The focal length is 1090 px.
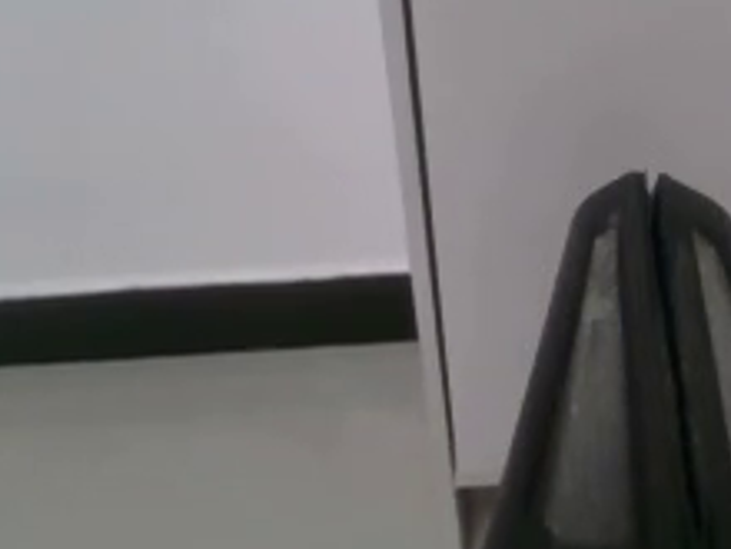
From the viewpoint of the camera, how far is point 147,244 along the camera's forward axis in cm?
76.9

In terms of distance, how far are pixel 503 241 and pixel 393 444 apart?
0.314 meters

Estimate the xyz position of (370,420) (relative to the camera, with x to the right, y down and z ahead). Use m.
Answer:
(0.006, 0.100, 0.758)

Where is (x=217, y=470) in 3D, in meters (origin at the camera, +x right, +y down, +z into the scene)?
(-0.095, 0.129, 0.751)

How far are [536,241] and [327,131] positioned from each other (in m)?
0.275

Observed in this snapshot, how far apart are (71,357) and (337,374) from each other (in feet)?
0.621

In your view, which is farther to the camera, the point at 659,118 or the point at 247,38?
the point at 247,38

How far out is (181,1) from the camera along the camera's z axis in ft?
2.165

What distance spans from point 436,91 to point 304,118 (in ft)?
0.975

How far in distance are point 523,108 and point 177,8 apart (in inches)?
12.21

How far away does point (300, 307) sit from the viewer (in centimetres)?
78.4

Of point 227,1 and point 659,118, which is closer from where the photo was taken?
point 659,118

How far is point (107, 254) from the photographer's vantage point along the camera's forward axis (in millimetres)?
775

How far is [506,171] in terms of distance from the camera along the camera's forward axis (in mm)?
437

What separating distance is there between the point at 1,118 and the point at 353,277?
0.242m

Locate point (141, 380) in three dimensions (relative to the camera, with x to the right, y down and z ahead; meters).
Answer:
(-0.153, 0.074, 0.804)

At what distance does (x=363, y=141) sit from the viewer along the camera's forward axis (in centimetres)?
70.9

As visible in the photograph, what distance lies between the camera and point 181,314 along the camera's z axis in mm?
789

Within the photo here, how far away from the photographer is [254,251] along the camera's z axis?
0.769 metres

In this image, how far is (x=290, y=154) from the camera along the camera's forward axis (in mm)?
719
